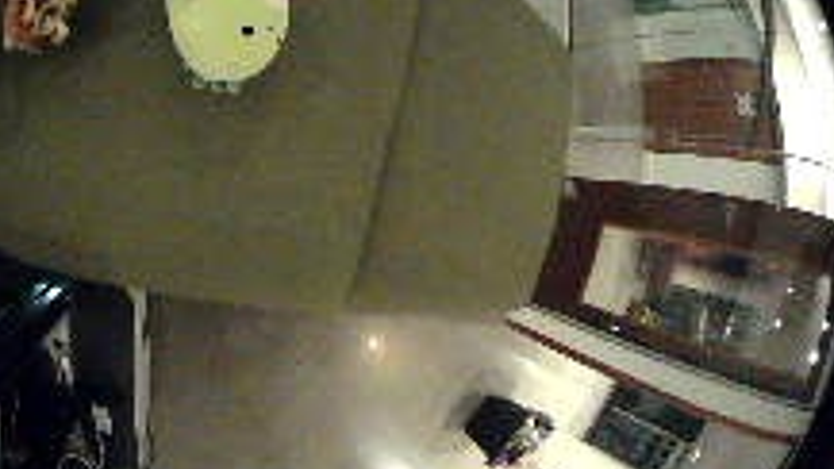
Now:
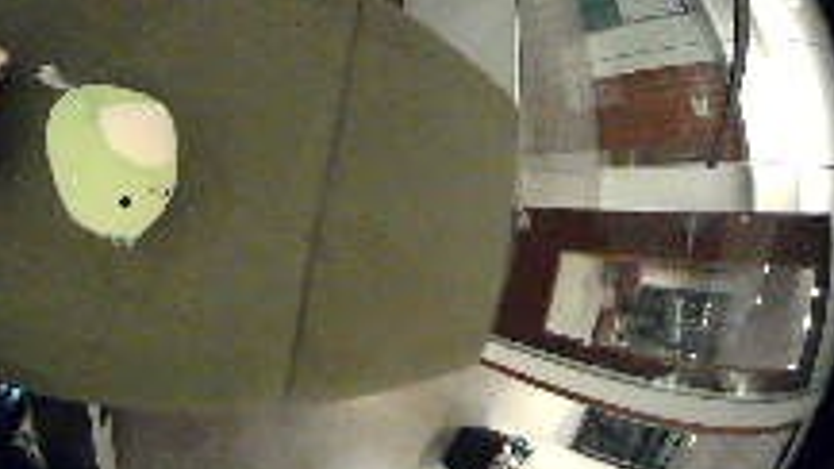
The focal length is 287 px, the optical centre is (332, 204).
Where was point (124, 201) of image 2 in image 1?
[247, 30]
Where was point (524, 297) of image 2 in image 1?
[561, 270]
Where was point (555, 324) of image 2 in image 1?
[591, 298]
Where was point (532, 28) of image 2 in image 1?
[582, 0]
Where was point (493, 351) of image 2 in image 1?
[529, 317]
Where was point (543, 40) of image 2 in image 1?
[593, 13]
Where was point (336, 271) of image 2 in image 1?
[410, 169]
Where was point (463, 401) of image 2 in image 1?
[492, 368]
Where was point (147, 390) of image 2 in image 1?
[212, 273]
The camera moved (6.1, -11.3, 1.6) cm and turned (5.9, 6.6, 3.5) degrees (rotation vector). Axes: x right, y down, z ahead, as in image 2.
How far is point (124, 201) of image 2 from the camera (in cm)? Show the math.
Same point in image 1: (247, 30)
Lens distortion: too large to triangulate
Depth ~ 20.1 cm
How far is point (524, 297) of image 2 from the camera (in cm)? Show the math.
Same point in image 1: (561, 270)
Lens distortion: too large to triangulate
Depth ~ 138.3 cm
